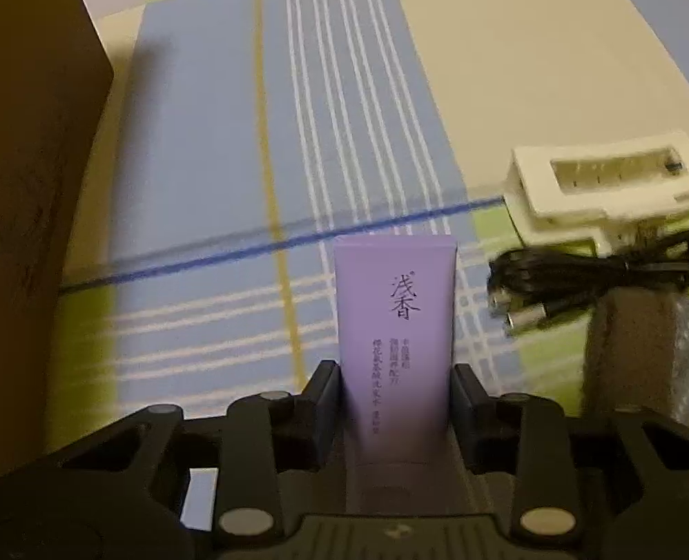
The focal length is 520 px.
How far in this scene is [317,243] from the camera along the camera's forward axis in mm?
192

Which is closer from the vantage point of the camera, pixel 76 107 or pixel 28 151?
pixel 28 151

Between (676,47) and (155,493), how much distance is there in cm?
31.5

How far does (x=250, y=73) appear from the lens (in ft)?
0.744

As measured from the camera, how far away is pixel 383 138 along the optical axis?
20.8 centimetres

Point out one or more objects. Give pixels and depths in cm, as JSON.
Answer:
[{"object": "checked tablecloth", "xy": [481, 18], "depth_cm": 23.6}, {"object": "purple tube", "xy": [395, 315], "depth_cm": 12.2}]

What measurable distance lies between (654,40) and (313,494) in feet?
0.934

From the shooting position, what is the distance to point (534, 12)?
0.782 feet

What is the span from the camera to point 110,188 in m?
0.207

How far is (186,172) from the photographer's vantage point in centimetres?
20.7

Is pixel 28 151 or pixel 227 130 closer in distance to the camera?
pixel 28 151

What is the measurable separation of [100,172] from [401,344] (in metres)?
0.164

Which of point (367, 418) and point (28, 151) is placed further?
point (28, 151)

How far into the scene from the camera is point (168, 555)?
0.055 m

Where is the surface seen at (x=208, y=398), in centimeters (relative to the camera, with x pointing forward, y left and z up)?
(17.2, 4.7, -4.1)

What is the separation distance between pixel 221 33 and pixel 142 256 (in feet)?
0.417

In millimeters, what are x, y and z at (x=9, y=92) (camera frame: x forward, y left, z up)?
(144, 120, 63)

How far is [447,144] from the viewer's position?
0.676 feet
